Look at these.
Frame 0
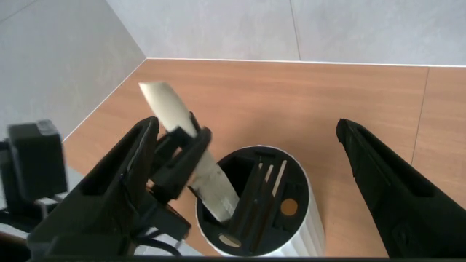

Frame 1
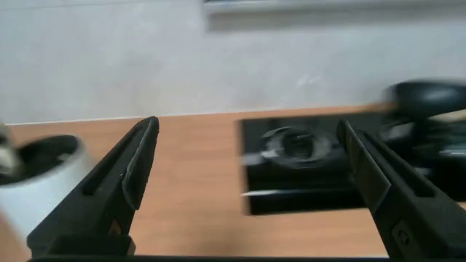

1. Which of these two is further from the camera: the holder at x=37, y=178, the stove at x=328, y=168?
The stove.
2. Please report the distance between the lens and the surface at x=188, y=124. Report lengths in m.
Around 0.845 m.
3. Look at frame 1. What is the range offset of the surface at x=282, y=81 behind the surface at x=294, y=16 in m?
Around 0.129 m.
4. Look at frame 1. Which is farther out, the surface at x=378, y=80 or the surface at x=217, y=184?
The surface at x=378, y=80.
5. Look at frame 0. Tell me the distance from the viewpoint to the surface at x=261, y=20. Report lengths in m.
Around 0.672 m.
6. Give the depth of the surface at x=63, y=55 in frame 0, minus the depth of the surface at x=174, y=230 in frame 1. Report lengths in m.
0.397 m.
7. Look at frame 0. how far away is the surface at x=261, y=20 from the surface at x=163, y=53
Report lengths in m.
Around 0.572 m.
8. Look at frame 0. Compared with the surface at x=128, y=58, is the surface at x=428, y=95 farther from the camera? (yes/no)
No.
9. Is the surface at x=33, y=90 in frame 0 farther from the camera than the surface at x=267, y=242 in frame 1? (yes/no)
Yes.
